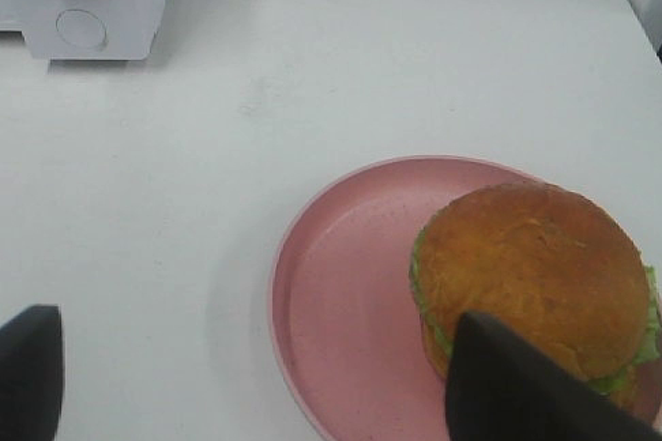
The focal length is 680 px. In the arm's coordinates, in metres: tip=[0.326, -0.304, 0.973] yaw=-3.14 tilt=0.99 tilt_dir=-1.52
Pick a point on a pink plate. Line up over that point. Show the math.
Pink plate: pixel (349, 315)
Going straight down, the gripper lands: below the picture
Offset right in the picture: about 0.038 m
Offset up in the picture: about 0.115 m
Picture right, in the arm's axes = (cos(yaw), sin(yaw)) = (cos(-3.14), sin(-3.14)) = (-1.000, -0.002)
Picture up, in the arm's axes = (-sin(yaw), cos(yaw)) = (0.002, -1.000)
Move = offset right * picture right + offset up * picture up = 0.038 * (-1.000, -0.002) + 0.115 * (0.002, -1.000) = (-0.038, -0.115) m
Target = tip + move = (0.326, -0.304) + (-0.038, -0.115) = (0.288, -0.419) m
Length of the move = sqrt((-0.038)^2 + (-0.115)^2) = 0.121 m
Lined up before the move (within 0.02 m)? 0.121 >= 0.02, so no
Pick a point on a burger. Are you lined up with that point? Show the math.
Burger: pixel (527, 266)
Going straight down, the gripper lands: below the picture
Offset right in the picture: about 0.104 m
Offset up in the picture: about 0.092 m
Picture right, in the arm's axes = (cos(yaw), sin(yaw)) = (cos(-3.14), sin(-3.14)) = (-1.000, -0.002)
Picture up, in the arm's axes = (-sin(yaw), cos(yaw)) = (0.002, -1.000)
Move = offset right * picture right + offset up * picture up = 0.104 * (-1.000, -0.002) + 0.092 * (0.002, -1.000) = (-0.104, -0.092) m
Target = tip + move = (0.326, -0.304) + (-0.104, -0.092) = (0.222, -0.396) m
Length of the move = sqrt((-0.104)^2 + (-0.092)^2) = 0.139 m
Lined up (within 0.02 m)? 0.139 >= 0.02, so no
